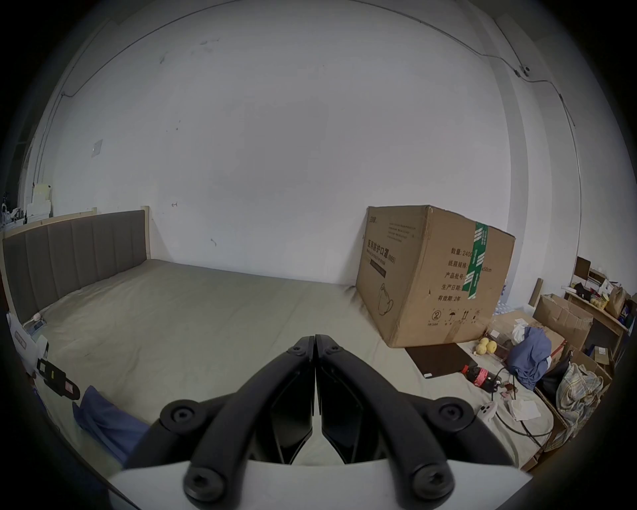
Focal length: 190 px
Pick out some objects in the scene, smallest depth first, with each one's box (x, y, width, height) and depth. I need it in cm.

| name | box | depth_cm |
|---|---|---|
| dark brown flat board | [405, 344, 72, 34] | 50.9 |
| large cardboard box | [356, 206, 159, 141] | 52.8 |

